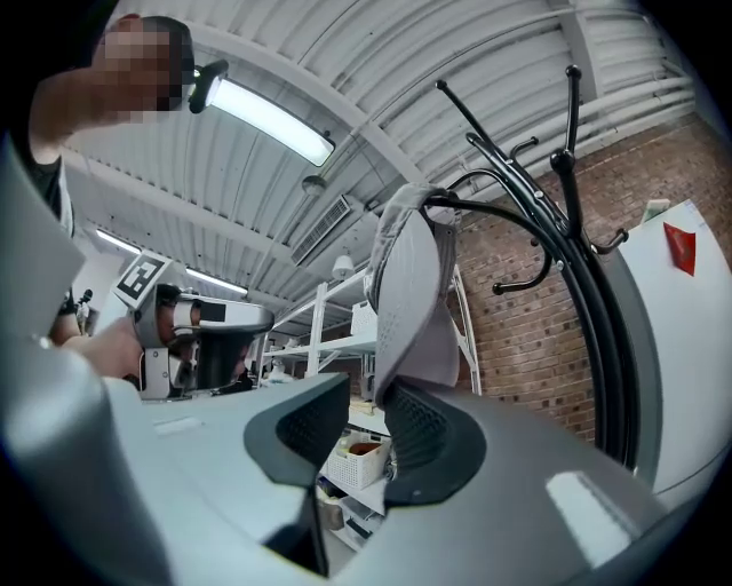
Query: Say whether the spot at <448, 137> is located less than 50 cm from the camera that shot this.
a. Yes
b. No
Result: b
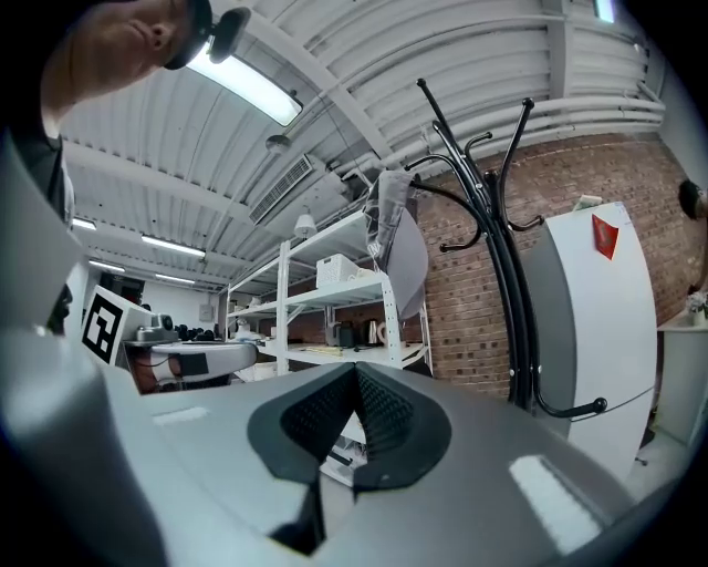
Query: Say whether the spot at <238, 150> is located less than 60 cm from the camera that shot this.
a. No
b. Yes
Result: a
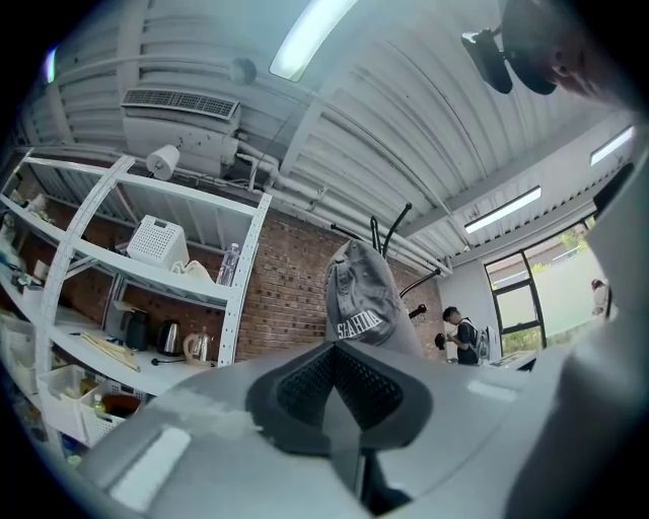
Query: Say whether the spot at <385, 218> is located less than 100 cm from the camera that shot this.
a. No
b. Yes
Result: a
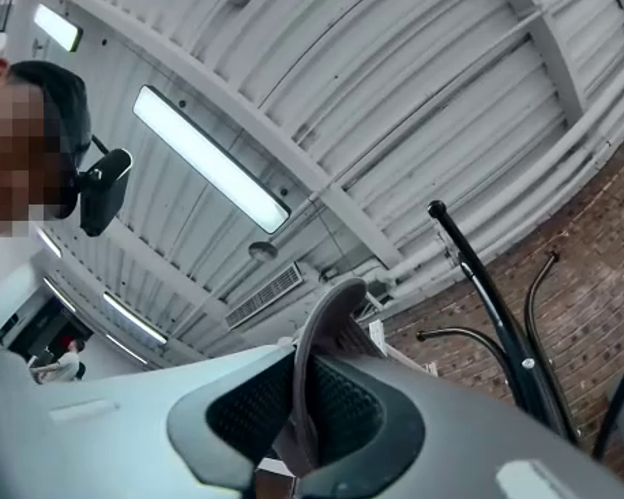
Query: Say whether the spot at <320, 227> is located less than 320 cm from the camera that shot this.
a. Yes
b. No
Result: a
